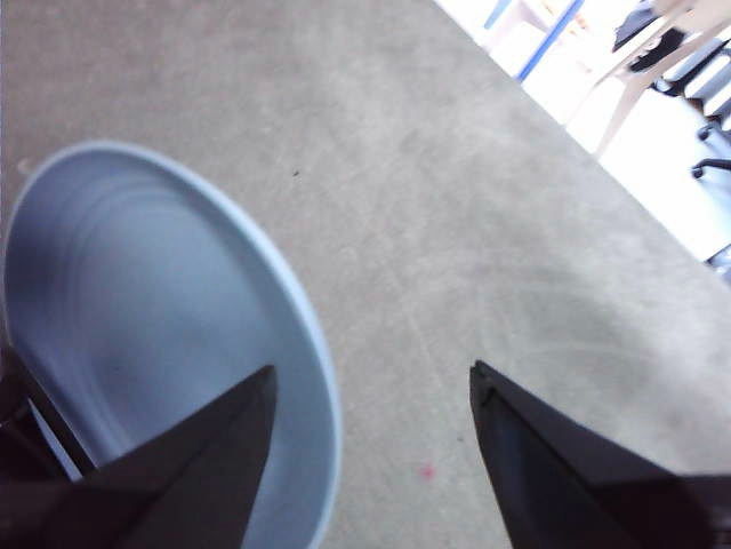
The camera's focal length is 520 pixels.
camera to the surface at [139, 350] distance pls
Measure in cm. ~24.1 centimeters.
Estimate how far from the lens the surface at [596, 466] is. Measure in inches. ~3.2 inches.
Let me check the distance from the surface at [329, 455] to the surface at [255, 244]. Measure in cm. ~8.5 centimeters.
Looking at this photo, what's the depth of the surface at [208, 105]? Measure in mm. ~443 millimeters.
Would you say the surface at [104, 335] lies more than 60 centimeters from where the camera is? No.
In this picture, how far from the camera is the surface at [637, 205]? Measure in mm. ~636 millimeters.
